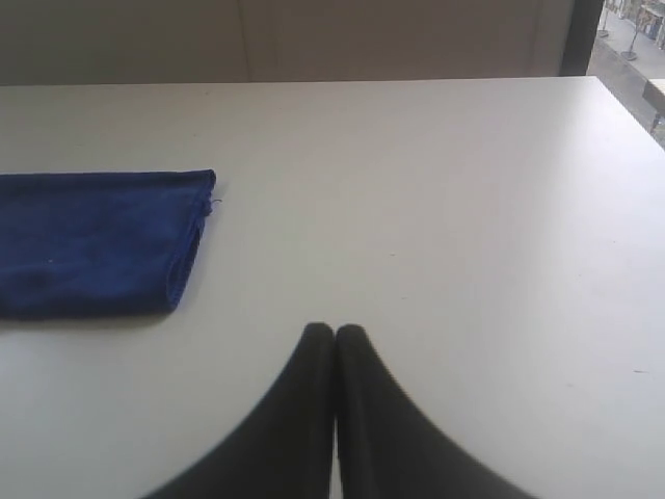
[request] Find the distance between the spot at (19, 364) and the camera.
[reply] ~317 millimetres
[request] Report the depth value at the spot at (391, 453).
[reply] ~68 millimetres
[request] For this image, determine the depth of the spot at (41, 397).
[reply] ~297 millimetres
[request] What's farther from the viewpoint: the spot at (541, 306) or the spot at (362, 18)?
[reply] the spot at (362, 18)
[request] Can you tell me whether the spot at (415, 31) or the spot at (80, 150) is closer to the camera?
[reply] the spot at (80, 150)
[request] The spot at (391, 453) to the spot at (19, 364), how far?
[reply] ~324 millimetres
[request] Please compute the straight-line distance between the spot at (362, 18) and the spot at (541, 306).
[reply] ~689 millimetres
